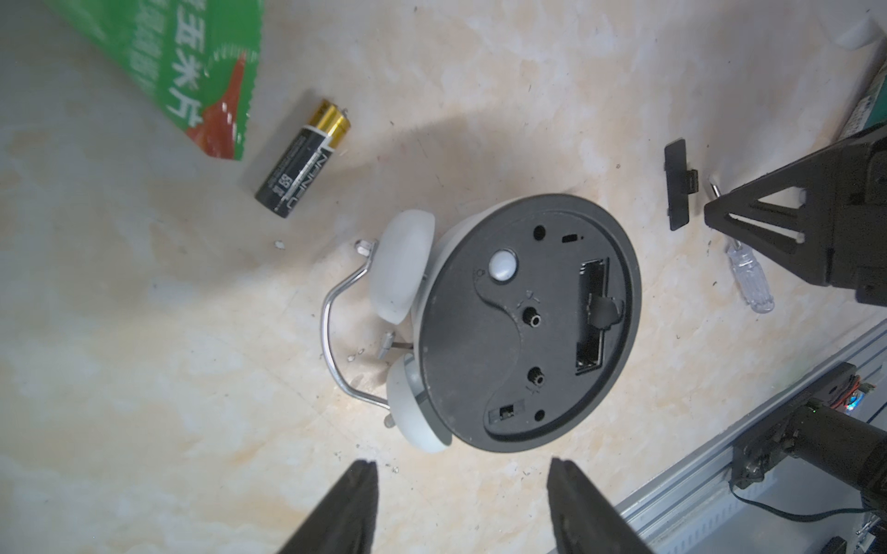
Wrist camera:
Which way should the gripper drift, left or right, to steer clear of the green packet at [183, 45]? right
If the green packet at [183, 45] switched sides relative to the gripper, would it end up on the camera's left? no
